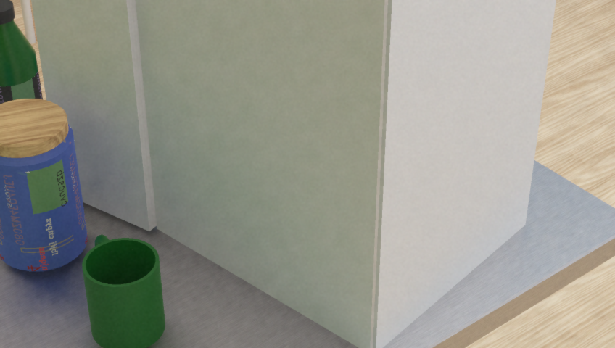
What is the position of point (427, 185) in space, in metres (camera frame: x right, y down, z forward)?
(0.099, 0.009, 0.973)

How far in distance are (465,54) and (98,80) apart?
0.351 metres

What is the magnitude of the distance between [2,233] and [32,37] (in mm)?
1734

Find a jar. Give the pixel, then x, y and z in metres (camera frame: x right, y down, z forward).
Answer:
[39,187], at (-0.239, 0.012, 1.050)

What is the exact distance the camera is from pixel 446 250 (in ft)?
3.447

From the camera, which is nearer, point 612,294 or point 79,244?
point 79,244

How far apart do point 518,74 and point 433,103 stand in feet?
0.439

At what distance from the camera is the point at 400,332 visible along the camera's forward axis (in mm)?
1043

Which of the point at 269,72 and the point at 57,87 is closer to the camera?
the point at 269,72

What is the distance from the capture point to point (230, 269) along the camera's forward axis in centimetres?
110.8

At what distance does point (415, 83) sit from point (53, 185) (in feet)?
1.182

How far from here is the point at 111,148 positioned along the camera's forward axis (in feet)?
3.687

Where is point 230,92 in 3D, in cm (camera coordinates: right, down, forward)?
(-6.4, -6.8, 98.6)

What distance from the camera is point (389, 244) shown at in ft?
3.155

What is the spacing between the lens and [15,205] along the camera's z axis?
1058 mm

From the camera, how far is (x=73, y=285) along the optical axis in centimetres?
109.5

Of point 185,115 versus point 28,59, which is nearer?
point 185,115

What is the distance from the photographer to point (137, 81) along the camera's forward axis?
1.060m
